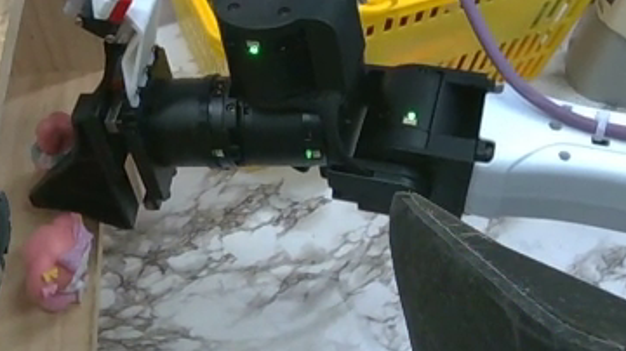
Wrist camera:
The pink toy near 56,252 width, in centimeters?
3.7 cm
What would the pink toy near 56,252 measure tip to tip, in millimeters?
62 mm
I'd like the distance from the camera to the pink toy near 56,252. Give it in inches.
16.0 in
